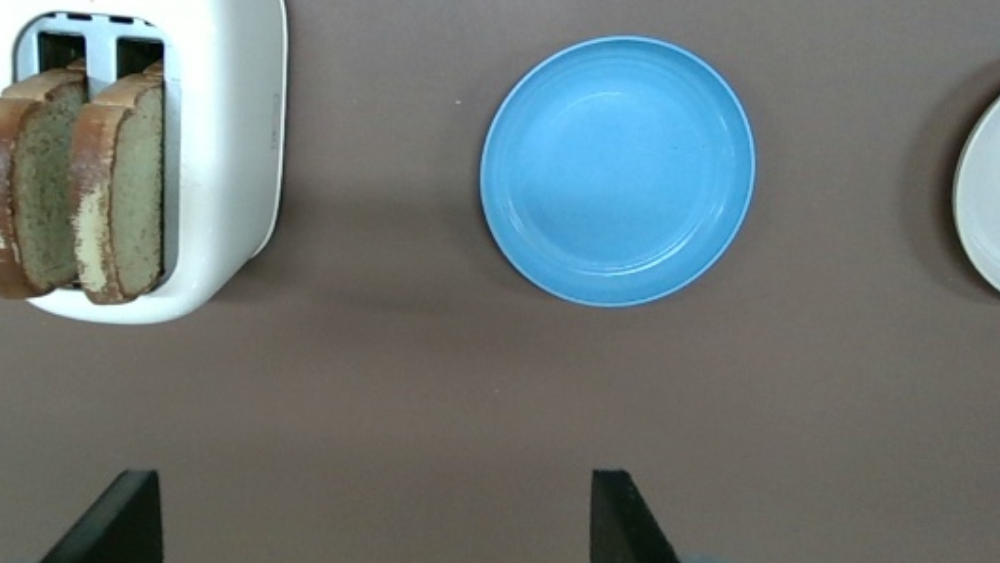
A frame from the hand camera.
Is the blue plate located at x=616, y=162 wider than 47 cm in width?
no
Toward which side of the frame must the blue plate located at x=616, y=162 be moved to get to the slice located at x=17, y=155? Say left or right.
left
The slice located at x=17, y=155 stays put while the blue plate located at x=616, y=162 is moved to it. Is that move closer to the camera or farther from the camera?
closer
